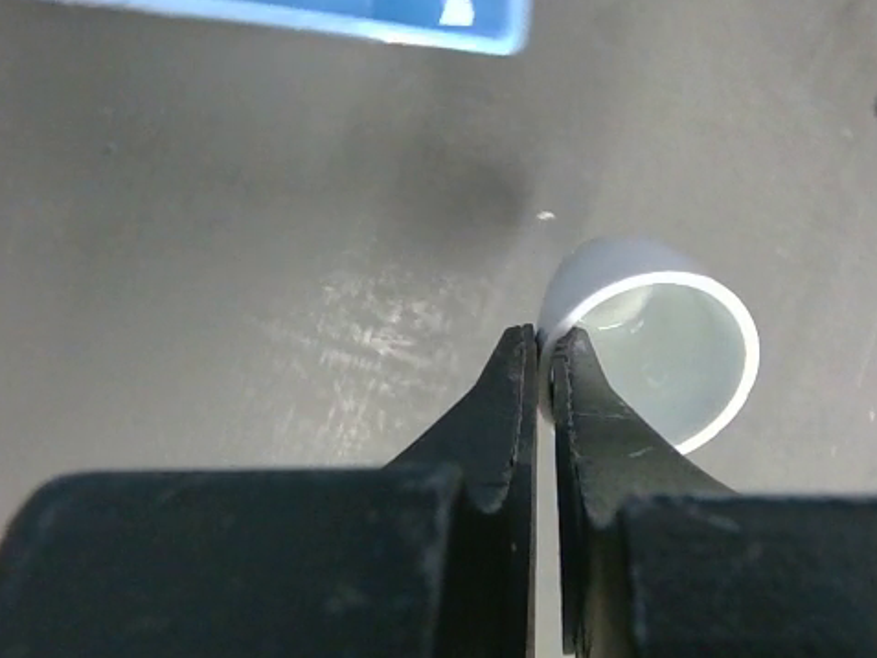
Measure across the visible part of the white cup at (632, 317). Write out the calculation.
Actual size ≈ 4.8 cm
Edge pixels: (561, 264), (745, 401)
Apparent size = √((745 - 561)² + (401 - 264)²) = 229 px
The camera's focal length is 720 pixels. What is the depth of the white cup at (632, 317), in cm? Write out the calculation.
Depth = focal length · actual size / apparent size = 720 · 4.8 / 229 = 15.1 cm
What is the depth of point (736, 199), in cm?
24.0
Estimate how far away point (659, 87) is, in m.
0.213
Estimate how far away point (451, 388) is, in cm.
20.6
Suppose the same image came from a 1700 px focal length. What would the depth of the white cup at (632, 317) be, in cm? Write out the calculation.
Depth = focal length · actual size / apparent size = 1700 · 4.8 / 229 = 35.6 cm
